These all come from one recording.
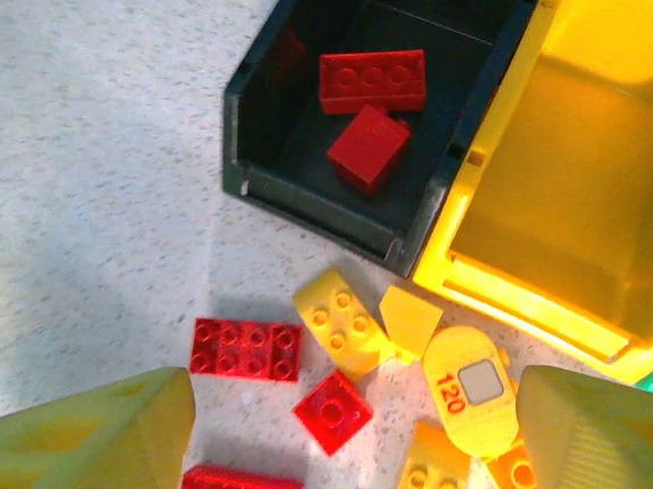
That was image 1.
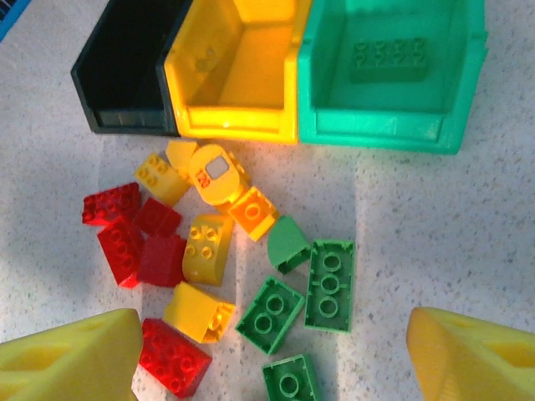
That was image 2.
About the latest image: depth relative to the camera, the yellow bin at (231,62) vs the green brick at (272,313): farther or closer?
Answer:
farther
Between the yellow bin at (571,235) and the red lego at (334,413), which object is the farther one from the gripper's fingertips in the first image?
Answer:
the yellow bin
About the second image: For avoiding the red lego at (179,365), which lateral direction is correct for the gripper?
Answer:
right
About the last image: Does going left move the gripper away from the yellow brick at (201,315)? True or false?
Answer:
false
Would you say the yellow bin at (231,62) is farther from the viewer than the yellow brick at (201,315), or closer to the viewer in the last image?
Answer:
farther
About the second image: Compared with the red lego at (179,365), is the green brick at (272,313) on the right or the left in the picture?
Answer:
right
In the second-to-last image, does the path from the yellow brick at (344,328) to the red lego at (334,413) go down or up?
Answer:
down
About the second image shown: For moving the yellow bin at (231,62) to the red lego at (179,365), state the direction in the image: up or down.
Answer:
down
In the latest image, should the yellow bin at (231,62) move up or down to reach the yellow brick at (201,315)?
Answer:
down
